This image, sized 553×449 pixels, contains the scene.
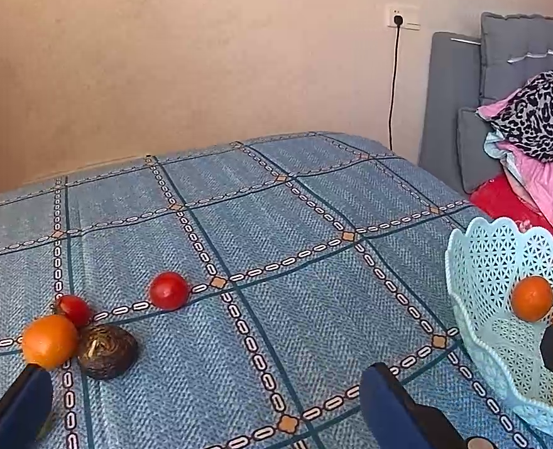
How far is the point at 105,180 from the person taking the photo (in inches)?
17.71

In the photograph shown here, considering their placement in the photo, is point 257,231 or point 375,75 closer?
point 257,231

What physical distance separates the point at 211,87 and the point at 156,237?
887mm

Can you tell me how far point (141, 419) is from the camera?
197mm

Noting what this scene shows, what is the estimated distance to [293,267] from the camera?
0.321 metres

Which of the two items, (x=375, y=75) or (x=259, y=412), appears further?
(x=375, y=75)

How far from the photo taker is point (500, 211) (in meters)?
1.265

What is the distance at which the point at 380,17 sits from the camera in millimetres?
1230

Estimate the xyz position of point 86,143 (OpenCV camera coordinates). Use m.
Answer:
(-0.549, -0.251, 1.026)

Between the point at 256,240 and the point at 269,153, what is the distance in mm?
194

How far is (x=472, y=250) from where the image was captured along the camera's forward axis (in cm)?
28.5

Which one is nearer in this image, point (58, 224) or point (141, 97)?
point (58, 224)

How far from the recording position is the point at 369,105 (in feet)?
4.577

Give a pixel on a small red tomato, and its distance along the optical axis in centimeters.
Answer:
(73, 309), 23.9 centimeters

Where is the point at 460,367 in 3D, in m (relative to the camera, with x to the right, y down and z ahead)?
(0.133, 0.094, 0.236)

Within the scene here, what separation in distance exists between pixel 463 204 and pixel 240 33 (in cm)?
90.8

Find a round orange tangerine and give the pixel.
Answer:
(48, 340)

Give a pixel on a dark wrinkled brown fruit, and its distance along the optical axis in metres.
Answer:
(107, 343), 0.215 metres

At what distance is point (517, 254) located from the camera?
0.298 m

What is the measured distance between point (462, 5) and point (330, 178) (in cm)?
148.1
